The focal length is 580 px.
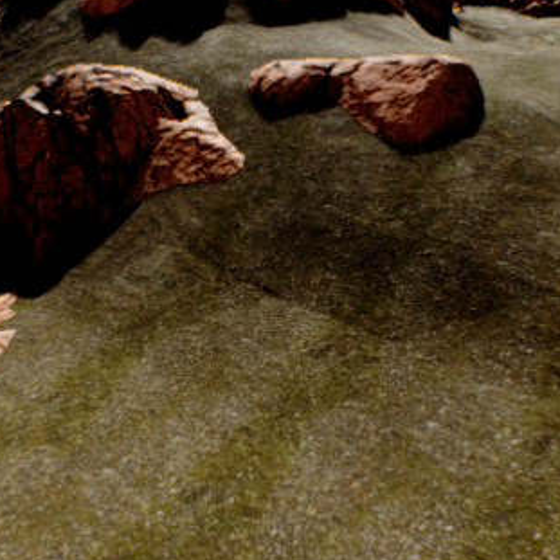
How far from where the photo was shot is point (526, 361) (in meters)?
8.33

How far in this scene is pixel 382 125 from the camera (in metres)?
12.1

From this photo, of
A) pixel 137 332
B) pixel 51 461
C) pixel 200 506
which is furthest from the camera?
pixel 137 332

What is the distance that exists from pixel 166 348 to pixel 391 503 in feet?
14.4

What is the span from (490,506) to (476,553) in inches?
25.7

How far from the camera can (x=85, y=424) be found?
8.13m

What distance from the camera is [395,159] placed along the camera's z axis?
11526 mm

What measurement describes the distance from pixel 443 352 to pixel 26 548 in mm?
6148

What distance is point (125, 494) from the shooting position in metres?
7.03

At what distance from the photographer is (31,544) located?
20.9 feet

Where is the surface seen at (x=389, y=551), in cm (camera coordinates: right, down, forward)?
(117, 296, 628)

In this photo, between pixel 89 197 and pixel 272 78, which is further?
pixel 272 78

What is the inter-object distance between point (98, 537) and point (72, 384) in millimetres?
3001

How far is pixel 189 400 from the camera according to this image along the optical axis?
27.8 ft

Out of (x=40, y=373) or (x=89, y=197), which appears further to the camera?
(x=89, y=197)

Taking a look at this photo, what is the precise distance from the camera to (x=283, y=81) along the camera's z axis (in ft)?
44.2

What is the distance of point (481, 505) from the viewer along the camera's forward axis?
675 centimetres

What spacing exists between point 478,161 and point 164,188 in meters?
6.31

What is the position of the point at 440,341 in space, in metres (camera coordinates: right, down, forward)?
(2.36, 0.93, 8.82)

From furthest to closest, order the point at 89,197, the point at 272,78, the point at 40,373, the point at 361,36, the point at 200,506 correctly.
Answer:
the point at 361,36, the point at 272,78, the point at 89,197, the point at 40,373, the point at 200,506

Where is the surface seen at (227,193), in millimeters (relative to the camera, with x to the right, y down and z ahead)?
(-1118, -1766, 11885)

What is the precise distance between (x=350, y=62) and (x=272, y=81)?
5.92ft

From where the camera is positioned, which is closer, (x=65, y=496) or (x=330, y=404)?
(x=65, y=496)
